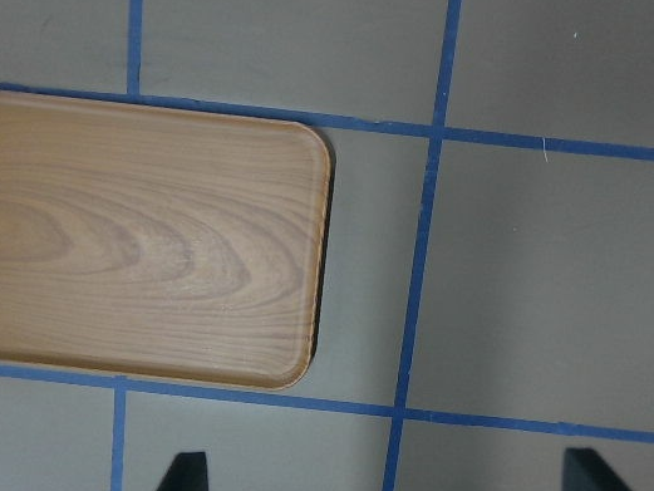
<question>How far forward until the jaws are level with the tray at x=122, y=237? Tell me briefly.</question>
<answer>Still 32.5 cm.</answer>
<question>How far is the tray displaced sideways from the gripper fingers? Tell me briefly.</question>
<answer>Roughly 18.9 cm left for the tray.</answer>
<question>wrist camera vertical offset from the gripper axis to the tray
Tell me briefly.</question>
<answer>The tray is 3.8 cm up.</answer>
